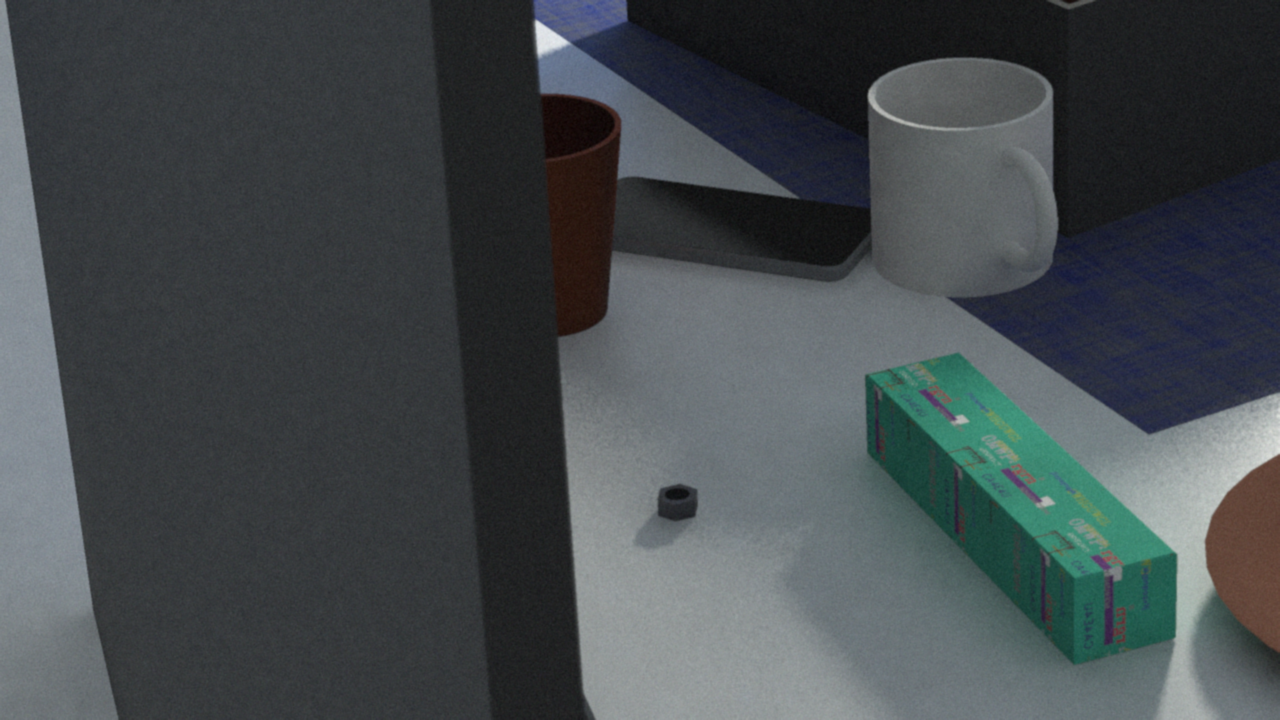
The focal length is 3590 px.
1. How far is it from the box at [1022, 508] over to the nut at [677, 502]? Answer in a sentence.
It comes to 0.5 feet.
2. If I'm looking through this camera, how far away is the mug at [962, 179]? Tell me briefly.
Somewhere near 5.5 feet.
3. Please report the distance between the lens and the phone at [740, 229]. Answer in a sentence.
I'd estimate 5.8 feet.
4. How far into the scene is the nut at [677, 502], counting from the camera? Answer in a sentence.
The camera is 5.0 feet from the nut at [677, 502].
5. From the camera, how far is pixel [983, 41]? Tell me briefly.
Close to 5.8 feet.
